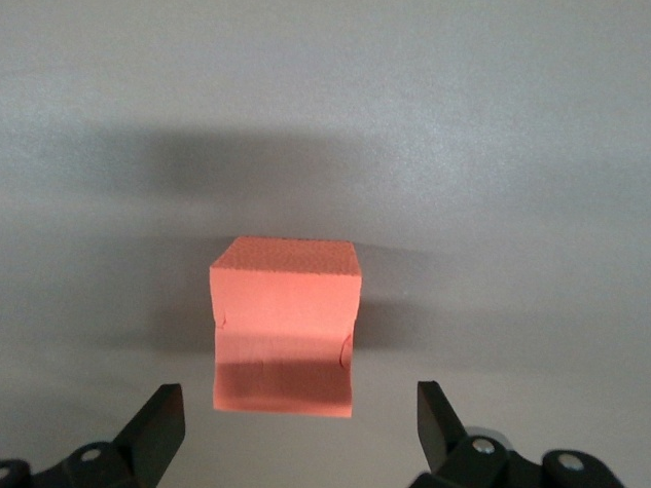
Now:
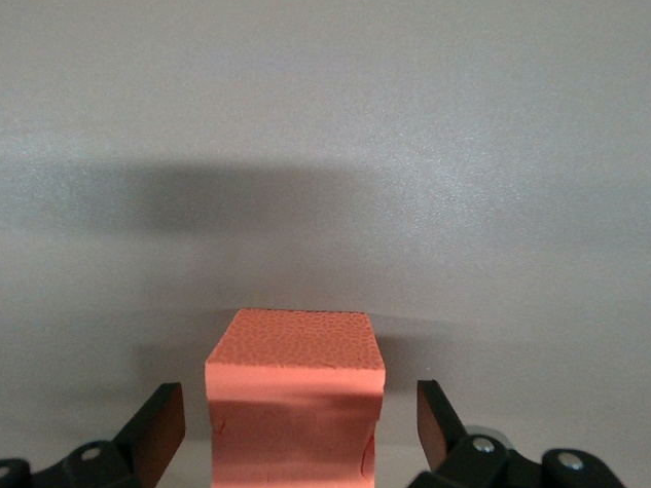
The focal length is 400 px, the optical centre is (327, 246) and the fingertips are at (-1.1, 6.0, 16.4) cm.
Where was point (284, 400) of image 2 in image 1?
[276, 298]
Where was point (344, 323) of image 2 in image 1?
[330, 247]
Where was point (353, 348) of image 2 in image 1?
[336, 263]
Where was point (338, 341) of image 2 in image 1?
[324, 258]
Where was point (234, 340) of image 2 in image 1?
[234, 255]
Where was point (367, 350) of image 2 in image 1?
[348, 264]
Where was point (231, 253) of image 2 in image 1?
[233, 197]
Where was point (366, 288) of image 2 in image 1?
[352, 221]
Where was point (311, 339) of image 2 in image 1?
[300, 256]
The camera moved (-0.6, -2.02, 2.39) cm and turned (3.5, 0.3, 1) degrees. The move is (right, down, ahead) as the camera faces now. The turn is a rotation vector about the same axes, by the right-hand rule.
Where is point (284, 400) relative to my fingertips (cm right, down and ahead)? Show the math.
Match in image 1: (276, 298)
Lens distortion: small
With the camera's turn undone = (276, 298) rotated by (-3.5, -0.3, -1) degrees = (274, 324)
Disparity in y = 324 - 400 = -76 px
Pixels from centre = 324 - 246 = 78 px
Depth = (focal length * move down - pixels from centre * move ahead) / disparity = (400 * (-2.02) - 78 * 2.39) / (-76) = (-808 - 186.42) / (-76) = -994.42 / (-76) = 13.1 cm
Right of the camera = (x - centre x) * depth / focal length = (284 - 327) * 13.1 / 400 = -1.4 cm
Down from the camera = (y - centre y) * depth / focal length = (400 - 246) * 13.1 / 400 = 5.0 cm
Offset = (right, down, depth) - fingertips = (-1.4, 5.0, 13.1) - (-1.1, 6.0, 16.4) = (-0.3, -1.0, -3.3) cm
Between the fingers? maybe
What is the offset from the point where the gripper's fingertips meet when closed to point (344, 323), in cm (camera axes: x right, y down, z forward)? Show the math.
Match in image 1: (330, 247)
Lens distortion: small
With the camera's turn undone = (330, 247) rotated by (-3.5, -0.3, -1) degrees = (328, 271)
Disparity in y = 271 - 323 = -52 px
Pixels from centre = 271 - 246 = 25 px
Depth = (focal length * move down - pixels from centre * move ahead) / disparity = (400 * (-2.02) - 25 * 2.39) / (-52) = (-808 - 59.75) / (-52) = -867.75 / (-52) = 16.7 cm
Right of the camera = (x - centre x) * depth / focal length = (344 - 327) * 16.7 / 400 = 0.7 cm
Down from the camera = (y - centre y) * depth / focal length = (323 - 246) * 16.7 / 400 = 3.2 cm
Offset = (right, down, depth) - fingertips = (0.7, 3.2, 16.7) - (-1.1, 6.0, 16.4) = (1.8, -2.8, 0.3) cm
Between the fingers? no
